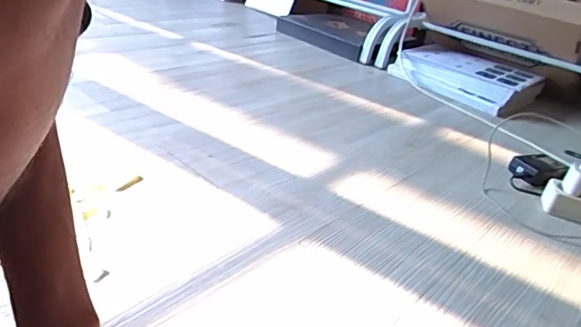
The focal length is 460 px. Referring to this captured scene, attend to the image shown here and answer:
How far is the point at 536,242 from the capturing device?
0.684 meters

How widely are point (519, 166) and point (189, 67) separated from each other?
804 mm

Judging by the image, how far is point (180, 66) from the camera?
1.193m

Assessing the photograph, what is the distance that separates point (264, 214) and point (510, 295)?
32.8cm

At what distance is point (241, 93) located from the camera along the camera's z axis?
3.492 feet

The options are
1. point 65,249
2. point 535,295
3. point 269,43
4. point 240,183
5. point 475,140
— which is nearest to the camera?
point 65,249

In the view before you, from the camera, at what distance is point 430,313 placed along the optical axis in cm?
54.1

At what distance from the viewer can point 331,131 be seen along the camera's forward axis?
92.7 centimetres

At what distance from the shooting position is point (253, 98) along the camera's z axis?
3.427 ft

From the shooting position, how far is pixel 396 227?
671 millimetres

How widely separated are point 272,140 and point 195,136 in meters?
0.153

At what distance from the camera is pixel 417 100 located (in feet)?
3.984

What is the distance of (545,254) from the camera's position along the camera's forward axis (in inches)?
26.15

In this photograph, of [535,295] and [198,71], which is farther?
[198,71]

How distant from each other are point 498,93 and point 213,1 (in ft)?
4.646

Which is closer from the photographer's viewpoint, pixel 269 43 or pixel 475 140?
pixel 475 140

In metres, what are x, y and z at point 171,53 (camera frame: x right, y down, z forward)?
(-0.332, -0.307, 1.278)

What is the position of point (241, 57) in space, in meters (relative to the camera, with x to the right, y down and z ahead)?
(-0.139, -0.300, 1.301)

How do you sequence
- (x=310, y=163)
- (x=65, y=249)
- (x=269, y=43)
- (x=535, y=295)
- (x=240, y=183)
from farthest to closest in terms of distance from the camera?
(x=269, y=43)
(x=310, y=163)
(x=240, y=183)
(x=535, y=295)
(x=65, y=249)

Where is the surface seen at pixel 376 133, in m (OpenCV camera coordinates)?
(0.172, -0.060, 0.935)

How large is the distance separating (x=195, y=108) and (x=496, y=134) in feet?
2.180

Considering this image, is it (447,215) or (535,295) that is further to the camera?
(447,215)

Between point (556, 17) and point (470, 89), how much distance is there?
9.46 inches
